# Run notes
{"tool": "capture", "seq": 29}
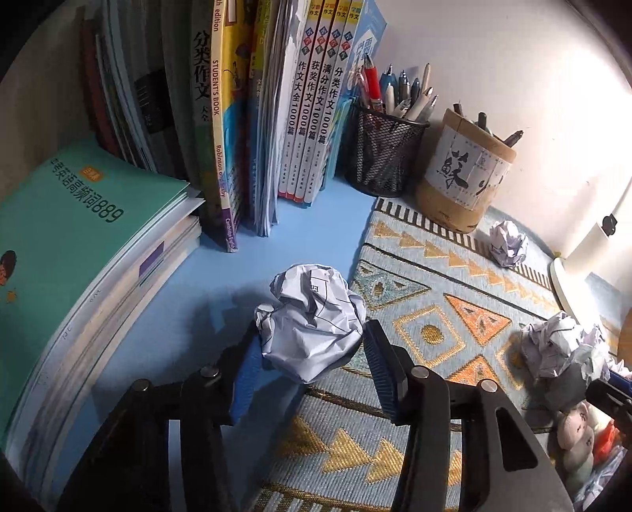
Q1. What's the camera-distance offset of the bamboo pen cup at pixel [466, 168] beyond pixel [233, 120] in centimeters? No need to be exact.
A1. 7

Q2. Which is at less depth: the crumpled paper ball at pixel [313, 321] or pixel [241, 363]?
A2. pixel [241, 363]

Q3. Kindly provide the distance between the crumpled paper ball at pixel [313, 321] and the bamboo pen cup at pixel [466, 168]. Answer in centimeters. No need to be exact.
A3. 21

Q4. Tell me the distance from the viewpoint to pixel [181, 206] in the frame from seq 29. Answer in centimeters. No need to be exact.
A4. 13

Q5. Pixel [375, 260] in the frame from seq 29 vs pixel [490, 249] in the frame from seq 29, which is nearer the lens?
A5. pixel [375, 260] in the frame from seq 29

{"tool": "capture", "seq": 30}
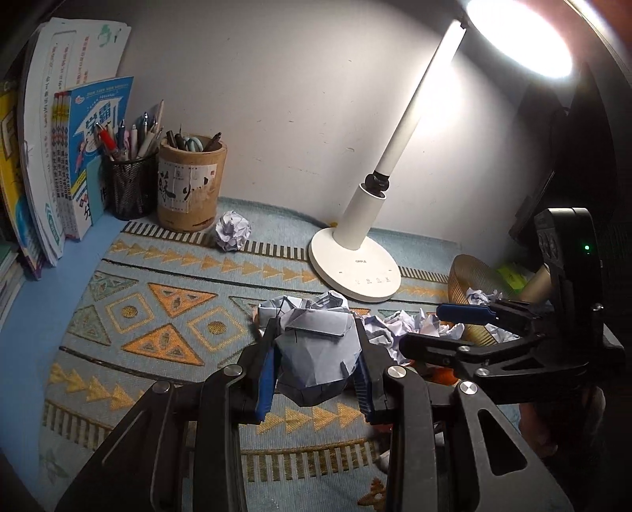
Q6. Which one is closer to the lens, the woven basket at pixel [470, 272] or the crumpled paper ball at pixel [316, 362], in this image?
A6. crumpled paper ball

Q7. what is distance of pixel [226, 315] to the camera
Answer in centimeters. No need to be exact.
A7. 24

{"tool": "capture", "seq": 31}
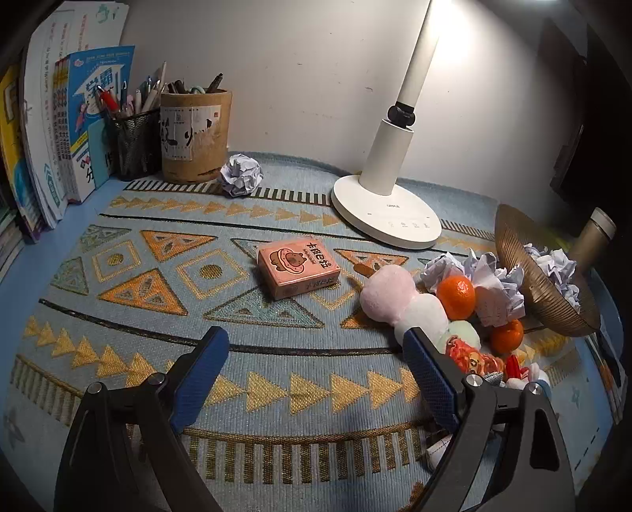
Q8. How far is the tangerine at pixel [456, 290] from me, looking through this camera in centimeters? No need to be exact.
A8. 17

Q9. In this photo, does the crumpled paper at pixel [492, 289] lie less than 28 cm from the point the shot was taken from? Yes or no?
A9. Yes

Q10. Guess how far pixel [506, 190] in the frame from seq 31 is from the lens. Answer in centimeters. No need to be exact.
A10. 39

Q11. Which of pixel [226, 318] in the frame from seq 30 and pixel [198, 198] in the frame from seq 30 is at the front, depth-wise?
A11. pixel [226, 318] in the frame from seq 30

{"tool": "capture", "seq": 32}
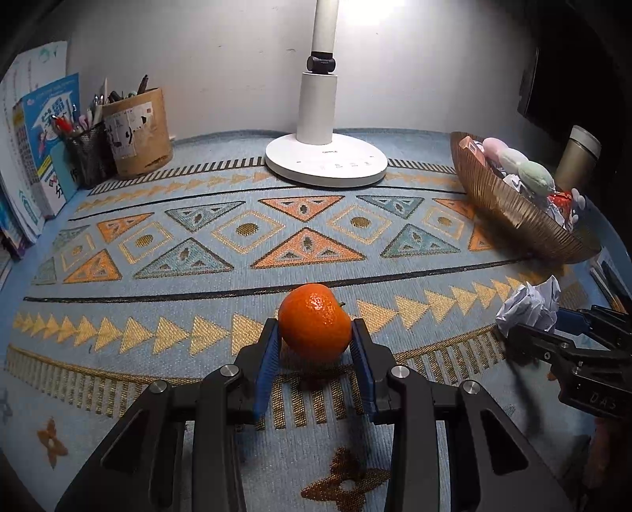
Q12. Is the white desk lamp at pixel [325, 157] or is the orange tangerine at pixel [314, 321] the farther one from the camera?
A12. white desk lamp

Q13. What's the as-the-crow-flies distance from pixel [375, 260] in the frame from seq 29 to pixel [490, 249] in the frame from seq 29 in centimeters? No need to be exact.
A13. 16

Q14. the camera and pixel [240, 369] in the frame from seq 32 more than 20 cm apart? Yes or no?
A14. No

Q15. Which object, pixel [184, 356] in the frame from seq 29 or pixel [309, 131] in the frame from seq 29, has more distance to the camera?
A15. pixel [309, 131] in the frame from seq 29

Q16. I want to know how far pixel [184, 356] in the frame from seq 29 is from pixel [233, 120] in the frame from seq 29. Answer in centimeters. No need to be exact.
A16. 15

